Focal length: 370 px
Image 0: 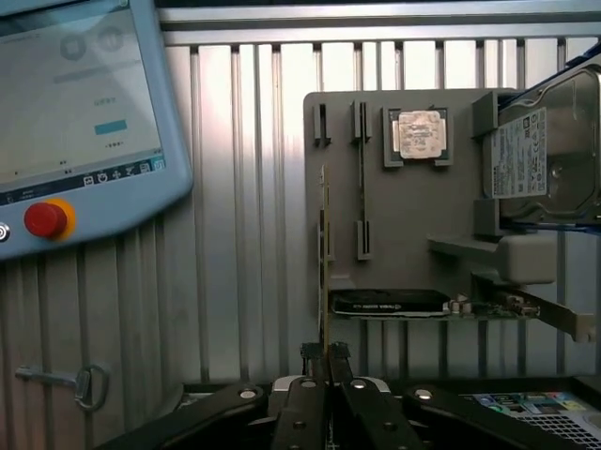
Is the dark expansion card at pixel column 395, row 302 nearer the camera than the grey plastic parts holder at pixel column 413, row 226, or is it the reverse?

Of the dark expansion card at pixel column 395, row 302 and the grey plastic parts holder at pixel column 413, row 226, the shallower in depth is the dark expansion card.

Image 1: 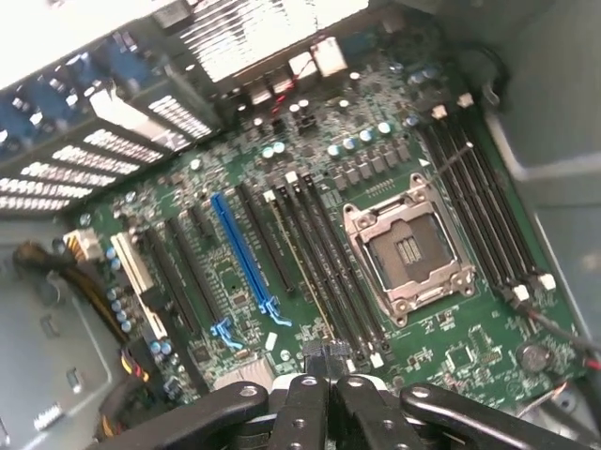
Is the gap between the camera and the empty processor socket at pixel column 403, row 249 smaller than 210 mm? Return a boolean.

false

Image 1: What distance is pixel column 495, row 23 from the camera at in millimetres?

In camera coordinates, pixel column 495, row 23 has a depth of 222 mm.

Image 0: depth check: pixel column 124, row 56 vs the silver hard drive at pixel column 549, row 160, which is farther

Ranking pixel column 124, row 56 and the silver hard drive at pixel column 549, row 160 by depth, the farther comes out as pixel column 124, row 56.

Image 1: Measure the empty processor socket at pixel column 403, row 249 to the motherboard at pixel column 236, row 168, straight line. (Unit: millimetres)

Straight-line distance, the empty processor socket at pixel column 403, row 249 to the motherboard at pixel column 236, row 168: 142 mm.

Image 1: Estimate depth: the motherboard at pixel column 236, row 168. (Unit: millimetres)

Along the camera's viewing axis, the motherboard at pixel column 236, row 168 is 287 mm out.

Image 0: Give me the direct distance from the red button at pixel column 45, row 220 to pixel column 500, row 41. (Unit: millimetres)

The distance separating the red button at pixel column 45, row 220 and pixel column 500, row 41 is roughly 449 mm.

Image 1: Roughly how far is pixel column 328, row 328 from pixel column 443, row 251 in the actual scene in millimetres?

Between pixel column 328, row 328 and pixel column 443, row 251, the distance is 105 mm.

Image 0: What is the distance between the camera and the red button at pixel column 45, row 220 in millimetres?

Along the camera's viewing axis, the red button at pixel column 45, row 220 is 303 mm out.

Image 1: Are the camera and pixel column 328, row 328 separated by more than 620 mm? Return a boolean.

false

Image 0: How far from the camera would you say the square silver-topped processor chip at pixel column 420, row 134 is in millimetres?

The scene depth at the square silver-topped processor chip at pixel column 420, row 134 is 339 mm.

